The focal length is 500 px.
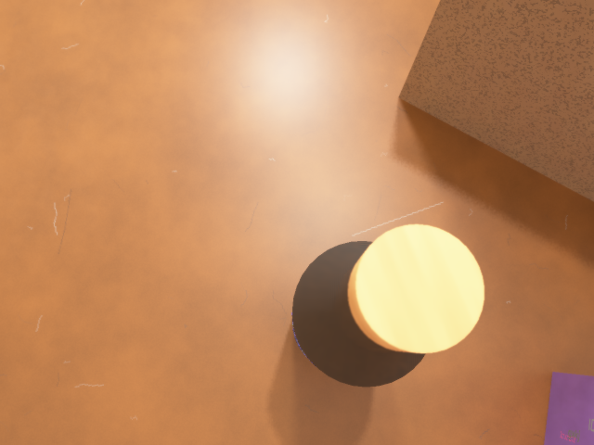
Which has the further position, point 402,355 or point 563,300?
point 563,300

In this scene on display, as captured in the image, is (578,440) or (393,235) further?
(578,440)

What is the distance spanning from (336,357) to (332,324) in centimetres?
1.9

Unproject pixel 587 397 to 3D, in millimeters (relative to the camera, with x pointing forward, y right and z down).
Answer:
(288, 169, 102)

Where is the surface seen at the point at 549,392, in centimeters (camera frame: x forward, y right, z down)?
(33.0, 16.9, 11.4)

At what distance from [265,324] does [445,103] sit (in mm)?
201

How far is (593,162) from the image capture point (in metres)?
0.324

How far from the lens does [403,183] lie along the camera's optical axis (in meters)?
0.365

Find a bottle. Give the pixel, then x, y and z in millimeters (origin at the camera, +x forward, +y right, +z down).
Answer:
[389, 303], at (115, 21, 19)

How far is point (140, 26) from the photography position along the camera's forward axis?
39.4 cm

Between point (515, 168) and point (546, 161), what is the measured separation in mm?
22

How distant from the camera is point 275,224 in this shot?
356 millimetres

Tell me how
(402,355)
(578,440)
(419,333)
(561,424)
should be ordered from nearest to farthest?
(419,333) → (402,355) → (578,440) → (561,424)

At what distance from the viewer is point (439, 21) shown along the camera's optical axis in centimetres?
28.7

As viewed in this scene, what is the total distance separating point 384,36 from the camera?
1.291 ft

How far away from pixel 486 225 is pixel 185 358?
0.232 metres

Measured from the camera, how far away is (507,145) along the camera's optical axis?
35.9 centimetres

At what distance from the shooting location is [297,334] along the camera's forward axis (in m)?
0.202
